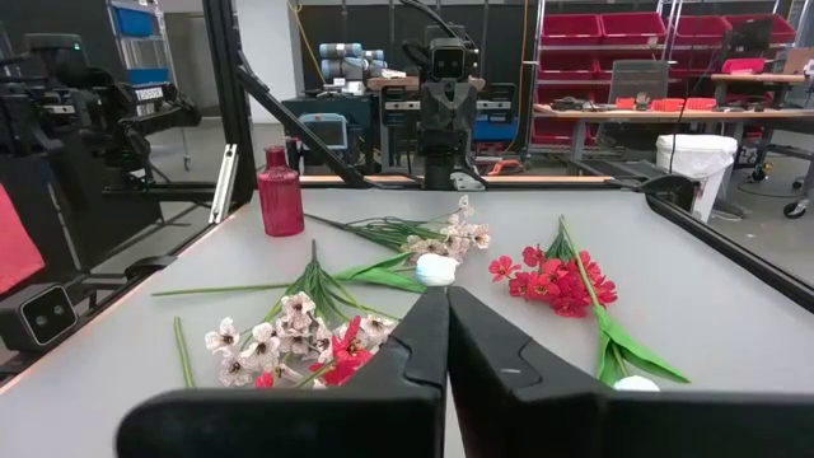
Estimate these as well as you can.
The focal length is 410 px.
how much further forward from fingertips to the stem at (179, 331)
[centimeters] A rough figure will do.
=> 23 cm
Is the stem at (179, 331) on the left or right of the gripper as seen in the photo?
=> left
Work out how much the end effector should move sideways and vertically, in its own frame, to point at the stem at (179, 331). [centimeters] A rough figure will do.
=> left: 23 cm, down: 17 cm
